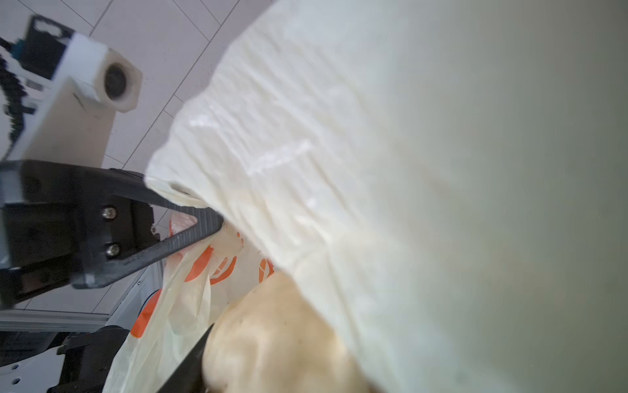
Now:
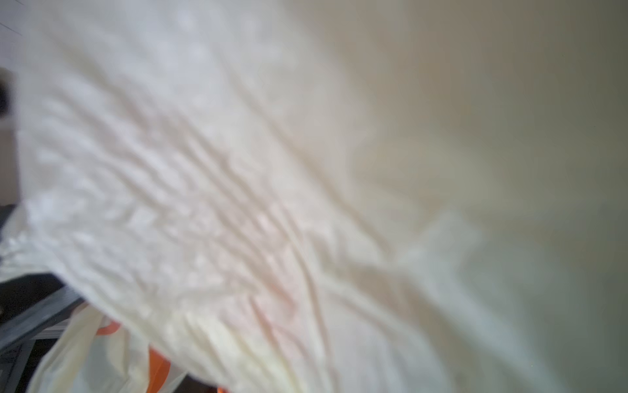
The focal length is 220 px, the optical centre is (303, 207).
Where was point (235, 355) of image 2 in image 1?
moved
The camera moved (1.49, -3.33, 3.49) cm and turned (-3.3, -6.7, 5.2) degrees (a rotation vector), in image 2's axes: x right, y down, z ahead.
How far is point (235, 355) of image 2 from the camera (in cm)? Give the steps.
Match in image 1: it moved, so can't triangulate
Estimated depth ~ 9.7 cm
